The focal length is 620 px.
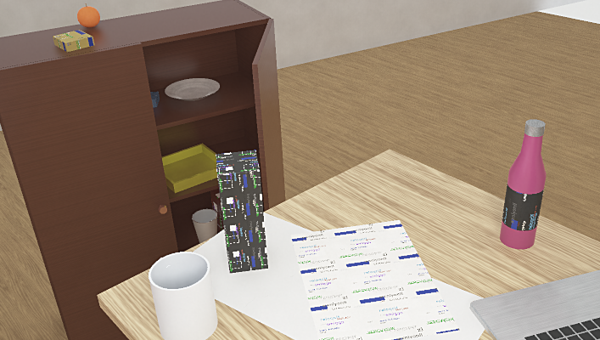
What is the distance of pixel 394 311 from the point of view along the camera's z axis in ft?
3.168

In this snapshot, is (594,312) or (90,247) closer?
(594,312)

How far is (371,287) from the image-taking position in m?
1.016

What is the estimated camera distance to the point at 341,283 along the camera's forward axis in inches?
40.51

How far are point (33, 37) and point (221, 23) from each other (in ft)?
1.754

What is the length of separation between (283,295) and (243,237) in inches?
4.58

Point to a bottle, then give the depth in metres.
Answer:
(524, 190), 1.028 metres

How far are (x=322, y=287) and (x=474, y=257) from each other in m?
0.275

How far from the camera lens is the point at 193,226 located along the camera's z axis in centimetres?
228.0

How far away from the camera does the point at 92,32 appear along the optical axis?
180.6 centimetres

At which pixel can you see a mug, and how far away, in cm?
(185,305), 88.6 cm

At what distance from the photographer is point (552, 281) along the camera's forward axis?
3.251 ft

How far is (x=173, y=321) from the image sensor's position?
0.901m

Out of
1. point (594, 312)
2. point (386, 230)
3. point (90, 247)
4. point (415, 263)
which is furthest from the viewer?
point (90, 247)

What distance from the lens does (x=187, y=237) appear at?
2222mm

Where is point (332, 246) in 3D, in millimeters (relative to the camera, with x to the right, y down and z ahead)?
(58, 137, 1119)

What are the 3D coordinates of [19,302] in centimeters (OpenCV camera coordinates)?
(-106.2, 50.1, 237.0)

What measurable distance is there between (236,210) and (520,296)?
1.537 ft

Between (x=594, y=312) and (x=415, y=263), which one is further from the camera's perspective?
(x=415, y=263)

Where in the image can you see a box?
[242, 210]
